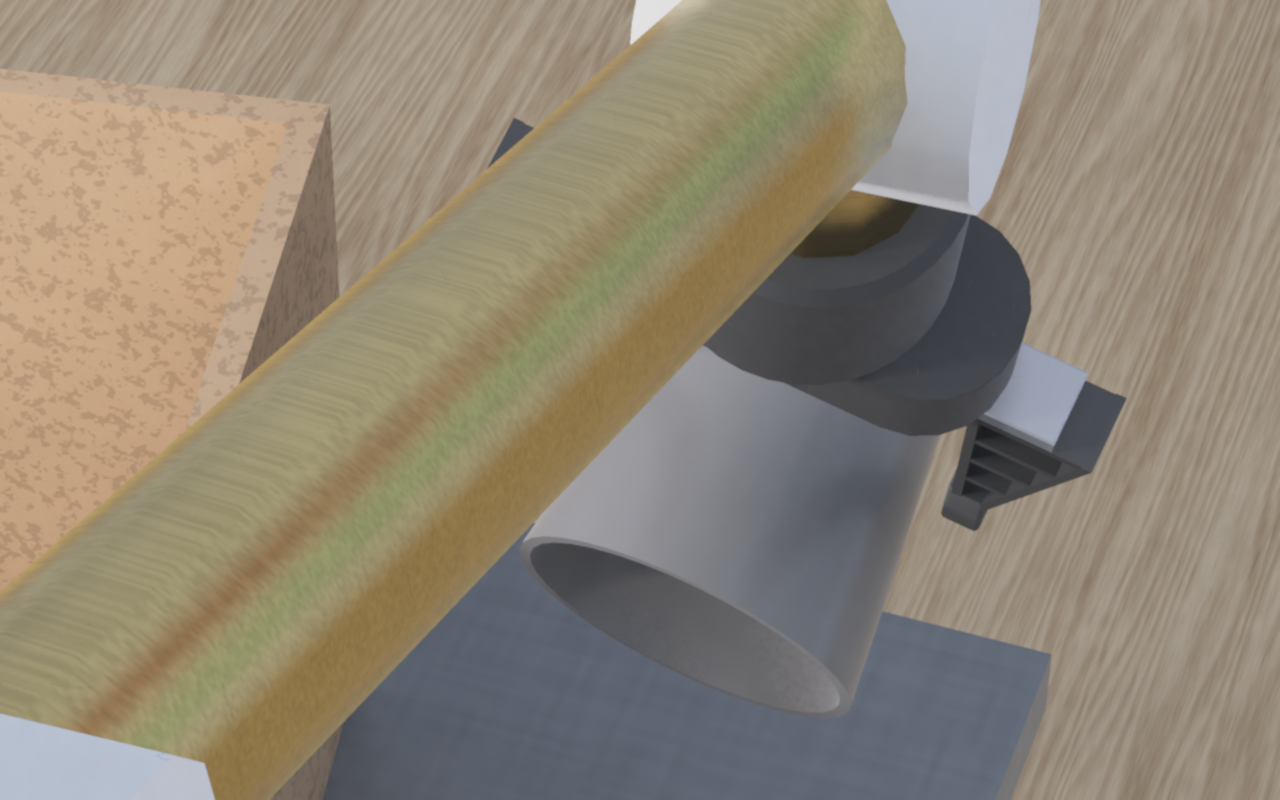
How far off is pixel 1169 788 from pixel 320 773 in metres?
1.265

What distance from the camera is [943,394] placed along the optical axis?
0.987 meters

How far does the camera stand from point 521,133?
3.407 feet

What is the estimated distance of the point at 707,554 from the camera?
1.081 meters

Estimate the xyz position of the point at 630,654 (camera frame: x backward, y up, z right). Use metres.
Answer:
(-1.357, -0.077, -0.003)

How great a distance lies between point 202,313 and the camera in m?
1.244

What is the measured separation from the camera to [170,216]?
1.221 m

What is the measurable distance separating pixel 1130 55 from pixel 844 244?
2.072 metres

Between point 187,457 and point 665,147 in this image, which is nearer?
point 187,457

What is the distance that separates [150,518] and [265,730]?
3.5cm

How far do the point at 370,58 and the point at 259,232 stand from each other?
181.2 cm

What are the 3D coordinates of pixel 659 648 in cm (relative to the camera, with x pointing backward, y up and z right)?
(-116.2, -6.4, 0.5)

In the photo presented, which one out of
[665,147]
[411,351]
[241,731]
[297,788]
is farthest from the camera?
[297,788]

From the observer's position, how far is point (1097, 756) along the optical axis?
252.0cm

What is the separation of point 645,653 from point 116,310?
0.193 metres

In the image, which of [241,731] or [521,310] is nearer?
[241,731]

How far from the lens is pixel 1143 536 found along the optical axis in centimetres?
264.6

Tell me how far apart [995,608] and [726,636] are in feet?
4.767

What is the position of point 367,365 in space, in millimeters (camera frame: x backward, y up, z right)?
(-678, 5, -41)

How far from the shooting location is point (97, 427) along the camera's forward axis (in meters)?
1.282

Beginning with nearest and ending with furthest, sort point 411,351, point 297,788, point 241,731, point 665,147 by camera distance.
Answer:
point 241,731 → point 411,351 → point 665,147 → point 297,788

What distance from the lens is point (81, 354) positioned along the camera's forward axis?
126.3 cm
